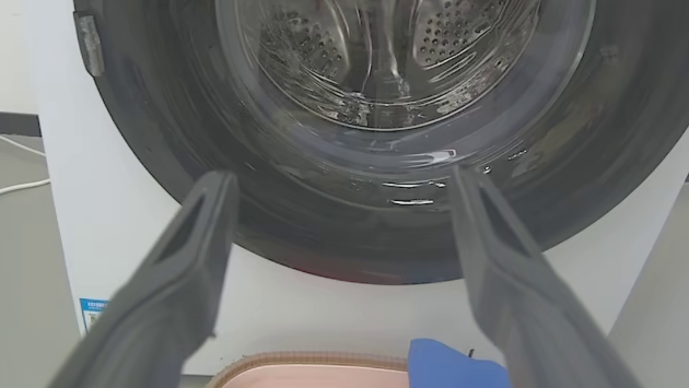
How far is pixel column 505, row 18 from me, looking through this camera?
~17.6 in
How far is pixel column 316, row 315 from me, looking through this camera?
~23.7 in
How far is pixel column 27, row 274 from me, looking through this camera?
~32.2 in
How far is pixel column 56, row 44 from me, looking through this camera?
~16.8 in
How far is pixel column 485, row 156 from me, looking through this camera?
~19.4 in
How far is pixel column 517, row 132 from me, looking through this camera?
~19.0 in
